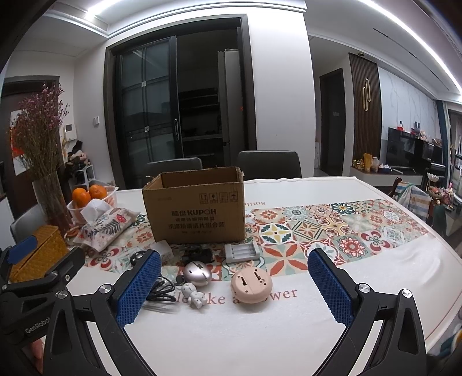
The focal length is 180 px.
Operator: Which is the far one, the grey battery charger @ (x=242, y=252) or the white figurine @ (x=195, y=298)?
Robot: The grey battery charger
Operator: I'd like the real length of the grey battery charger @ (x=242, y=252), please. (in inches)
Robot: 3.1 inches
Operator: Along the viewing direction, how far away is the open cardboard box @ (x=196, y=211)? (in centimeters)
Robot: 39.2 centimeters
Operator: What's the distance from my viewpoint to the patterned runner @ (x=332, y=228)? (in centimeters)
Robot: 44.1 centimeters
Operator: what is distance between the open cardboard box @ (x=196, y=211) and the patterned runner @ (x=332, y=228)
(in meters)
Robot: 0.367 meters
